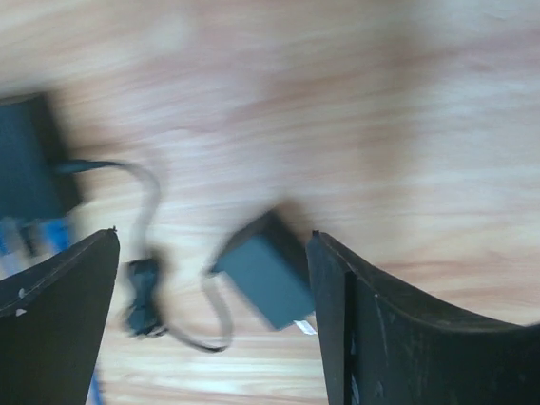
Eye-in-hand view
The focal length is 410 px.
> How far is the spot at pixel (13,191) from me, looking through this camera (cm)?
20.8
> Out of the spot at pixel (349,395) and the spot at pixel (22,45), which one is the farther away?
spot at pixel (22,45)
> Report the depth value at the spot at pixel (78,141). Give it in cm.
21.6
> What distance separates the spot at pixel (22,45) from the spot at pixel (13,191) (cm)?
7.8
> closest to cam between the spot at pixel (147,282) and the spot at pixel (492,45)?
spot at pixel (492,45)
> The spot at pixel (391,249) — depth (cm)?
19.9
